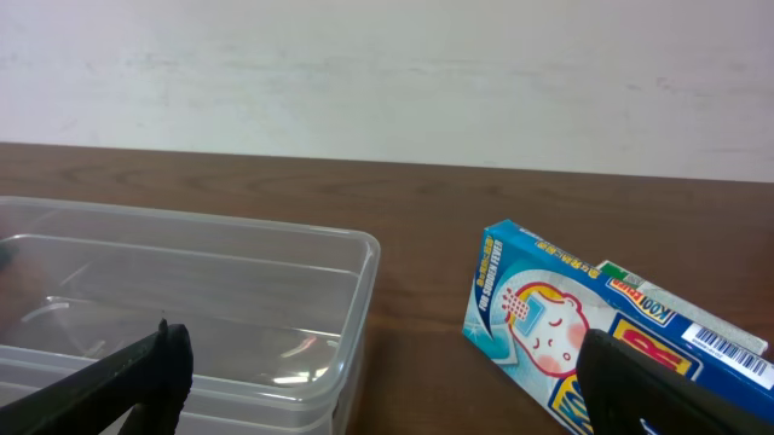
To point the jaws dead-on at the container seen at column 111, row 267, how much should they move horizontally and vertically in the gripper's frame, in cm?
22.2 centimeters to the left / 9.9 centimeters down.
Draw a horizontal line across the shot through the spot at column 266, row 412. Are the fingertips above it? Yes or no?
Yes.
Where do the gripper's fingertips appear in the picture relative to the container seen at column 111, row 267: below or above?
Below.
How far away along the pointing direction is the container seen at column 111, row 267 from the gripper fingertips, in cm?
Roughly 19.7 centimeters.
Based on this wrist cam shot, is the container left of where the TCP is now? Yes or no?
Yes.
